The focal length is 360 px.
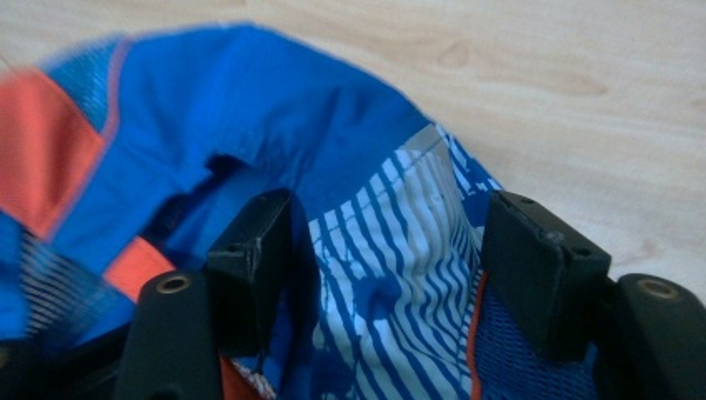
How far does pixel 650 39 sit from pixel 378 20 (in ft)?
0.36

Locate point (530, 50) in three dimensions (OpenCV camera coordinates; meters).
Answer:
(0.073, -0.061, 0.149)

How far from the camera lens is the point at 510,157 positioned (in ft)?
0.43

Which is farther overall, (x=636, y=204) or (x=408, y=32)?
(x=408, y=32)

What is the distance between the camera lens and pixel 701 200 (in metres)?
0.12

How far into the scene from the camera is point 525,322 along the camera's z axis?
7.7 centimetres

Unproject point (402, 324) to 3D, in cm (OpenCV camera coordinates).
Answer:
(1.2, 3.0, 8.7)

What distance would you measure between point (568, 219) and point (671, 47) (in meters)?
0.09

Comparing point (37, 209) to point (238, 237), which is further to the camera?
point (37, 209)

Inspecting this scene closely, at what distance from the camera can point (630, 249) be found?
4.49 inches

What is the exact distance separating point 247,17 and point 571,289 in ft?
0.57

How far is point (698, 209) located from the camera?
0.384 feet

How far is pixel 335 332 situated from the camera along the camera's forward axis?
0.09 m

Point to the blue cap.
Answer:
(252, 109)

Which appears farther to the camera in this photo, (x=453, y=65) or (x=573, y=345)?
(x=453, y=65)

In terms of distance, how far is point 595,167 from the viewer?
0.413 feet

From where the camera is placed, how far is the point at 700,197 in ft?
0.39
